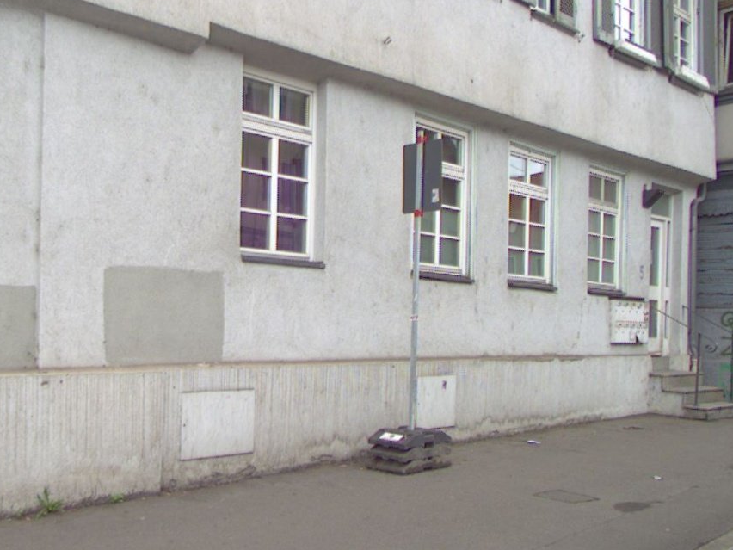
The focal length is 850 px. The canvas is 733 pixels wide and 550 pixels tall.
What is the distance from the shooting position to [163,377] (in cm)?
636

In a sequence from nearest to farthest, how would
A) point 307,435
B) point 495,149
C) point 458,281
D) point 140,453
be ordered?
1. point 140,453
2. point 307,435
3. point 458,281
4. point 495,149

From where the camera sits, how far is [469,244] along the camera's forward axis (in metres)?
10.3

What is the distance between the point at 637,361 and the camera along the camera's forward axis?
1336 centimetres

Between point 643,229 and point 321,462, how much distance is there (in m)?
7.71

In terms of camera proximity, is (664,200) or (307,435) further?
(664,200)

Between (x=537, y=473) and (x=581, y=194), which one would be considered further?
(x=581, y=194)

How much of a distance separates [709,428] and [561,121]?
4.17m

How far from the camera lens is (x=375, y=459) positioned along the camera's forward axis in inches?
314

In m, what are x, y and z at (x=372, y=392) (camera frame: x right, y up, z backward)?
(0.04, -1.10, -8.49)

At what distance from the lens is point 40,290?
224 inches

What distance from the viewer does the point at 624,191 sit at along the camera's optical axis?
13.5 meters

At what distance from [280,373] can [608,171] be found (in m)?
7.34

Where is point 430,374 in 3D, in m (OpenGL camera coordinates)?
(0.63, -1.00, -9.22)

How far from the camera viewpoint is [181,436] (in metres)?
6.51

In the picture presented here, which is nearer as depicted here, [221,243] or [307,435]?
[221,243]

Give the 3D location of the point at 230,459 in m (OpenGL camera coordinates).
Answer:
(-1.11, -1.46, -6.93)

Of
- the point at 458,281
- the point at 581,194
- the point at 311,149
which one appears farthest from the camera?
the point at 581,194

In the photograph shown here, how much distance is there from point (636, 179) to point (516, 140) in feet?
10.4

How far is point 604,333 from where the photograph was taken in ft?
41.7

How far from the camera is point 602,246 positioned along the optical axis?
12971 millimetres

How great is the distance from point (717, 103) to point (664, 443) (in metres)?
6.92

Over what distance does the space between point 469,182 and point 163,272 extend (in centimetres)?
474
